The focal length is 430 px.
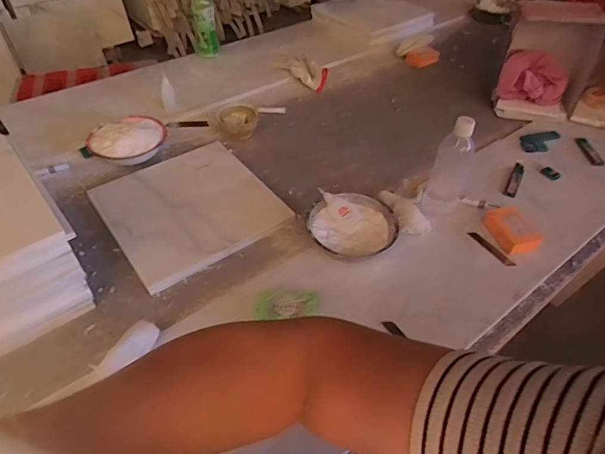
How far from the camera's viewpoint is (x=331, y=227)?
31.40 inches

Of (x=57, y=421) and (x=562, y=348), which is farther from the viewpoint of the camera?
(x=562, y=348)

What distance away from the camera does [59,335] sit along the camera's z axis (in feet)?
2.222

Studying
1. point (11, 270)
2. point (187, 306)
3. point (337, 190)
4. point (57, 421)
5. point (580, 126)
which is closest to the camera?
point (57, 421)

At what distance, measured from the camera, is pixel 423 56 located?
4.172 feet

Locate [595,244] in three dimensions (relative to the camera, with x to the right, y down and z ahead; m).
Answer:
(0.574, 0.033, 0.851)

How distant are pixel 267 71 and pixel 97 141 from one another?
2.087 feet

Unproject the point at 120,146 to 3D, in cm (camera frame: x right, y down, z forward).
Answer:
(-38.6, -17.1, 92.2)

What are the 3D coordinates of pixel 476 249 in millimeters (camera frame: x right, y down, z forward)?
(330, 43, 821)

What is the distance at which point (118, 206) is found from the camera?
85.1 centimetres

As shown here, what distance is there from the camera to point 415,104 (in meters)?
1.312

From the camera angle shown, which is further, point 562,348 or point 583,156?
point 562,348

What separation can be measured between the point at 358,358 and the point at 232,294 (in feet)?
1.557

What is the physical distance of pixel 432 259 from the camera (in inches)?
30.58

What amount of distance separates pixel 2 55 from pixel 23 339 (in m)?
2.265

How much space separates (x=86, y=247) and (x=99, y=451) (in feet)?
2.205

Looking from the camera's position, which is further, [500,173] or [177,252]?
[500,173]

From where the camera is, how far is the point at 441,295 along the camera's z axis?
2.442 ft

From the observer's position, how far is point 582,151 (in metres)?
1.059

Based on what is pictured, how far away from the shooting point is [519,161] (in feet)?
3.375

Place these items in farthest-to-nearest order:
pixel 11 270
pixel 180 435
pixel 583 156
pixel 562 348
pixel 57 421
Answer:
pixel 562 348 > pixel 583 156 > pixel 11 270 > pixel 180 435 > pixel 57 421

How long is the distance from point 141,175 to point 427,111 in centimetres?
83.4

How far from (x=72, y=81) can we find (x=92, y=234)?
3.287 feet
